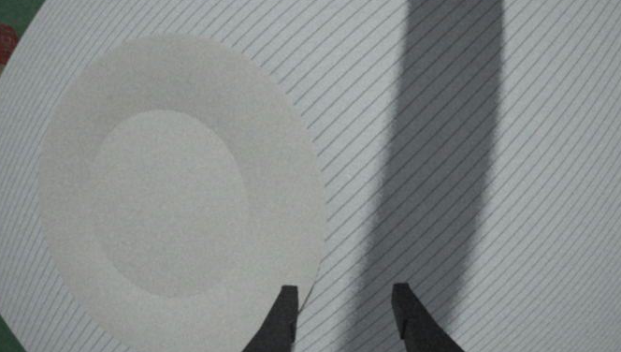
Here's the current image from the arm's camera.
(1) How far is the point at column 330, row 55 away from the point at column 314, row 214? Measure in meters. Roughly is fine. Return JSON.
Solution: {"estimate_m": 0.10}
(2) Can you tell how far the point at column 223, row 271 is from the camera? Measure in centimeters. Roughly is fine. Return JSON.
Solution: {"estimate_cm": 21}
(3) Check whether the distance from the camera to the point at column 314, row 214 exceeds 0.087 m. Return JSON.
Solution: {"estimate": true}
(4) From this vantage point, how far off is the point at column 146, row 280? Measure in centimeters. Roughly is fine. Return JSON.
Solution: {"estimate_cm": 21}
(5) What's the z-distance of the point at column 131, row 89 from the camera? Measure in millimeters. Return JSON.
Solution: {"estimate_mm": 198}
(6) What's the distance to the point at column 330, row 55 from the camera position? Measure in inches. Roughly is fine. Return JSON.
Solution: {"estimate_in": 8}
